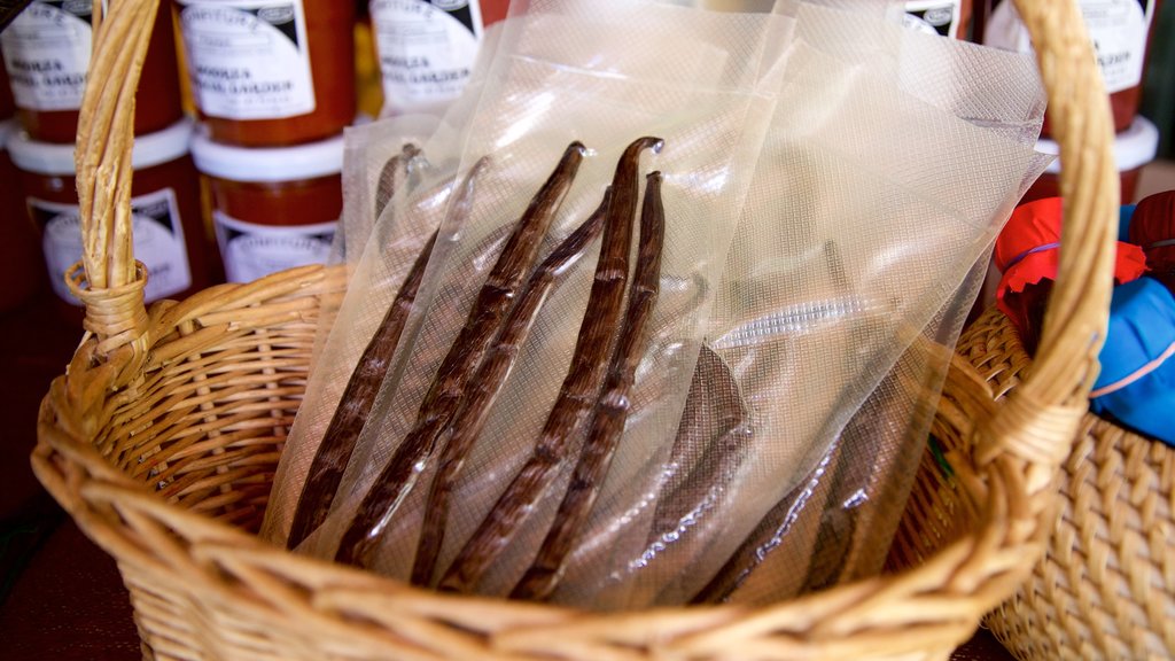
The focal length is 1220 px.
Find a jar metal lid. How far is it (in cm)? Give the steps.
Pixel: (267, 160)
Opposite edges: (192, 157), (342, 161)
Size in the image = sqrt((342 - 192)**2 + (161 - 157)**2) = 150 px
Actual size ~ 6.3 cm
Distance = focal length * actual size / size in the image = 1220 * 6.3 / 150 = 51.2 cm
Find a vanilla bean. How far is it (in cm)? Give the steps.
Pixel: (570, 388)
Opposite edges: (468, 589), (662, 141)
Size in the image = sqrt((662 - 468)**2 + (589 - 141)**2) = 488 px
Actual size ~ 14.8 cm
Distance = focal length * actual size / size in the image = 1220 * 14.8 / 488 = 37.0 cm
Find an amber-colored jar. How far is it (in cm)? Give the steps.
Pixel: (149, 209)
Opposite edges: (20, 179), (205, 235)
Size in the image = sqrt((205 - 20)**2 + (235 - 179)**2) = 193 px
Actual size ~ 8.5 cm
Distance = focal length * actual size / size in the image = 1220 * 8.5 / 193 = 53.7 cm
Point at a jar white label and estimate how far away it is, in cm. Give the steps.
Pixel: (146, 242)
Opposite edges: (43, 234), (187, 249)
Size in the image = sqrt((187 - 43)**2 + (249 - 234)**2) = 145 px
Actual size ~ 6.4 cm
Distance = focal length * actual size / size in the image = 1220 * 6.4 / 145 = 53.8 cm
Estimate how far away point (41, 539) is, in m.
0.456
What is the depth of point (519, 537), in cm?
35.6
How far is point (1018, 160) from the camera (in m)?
0.401
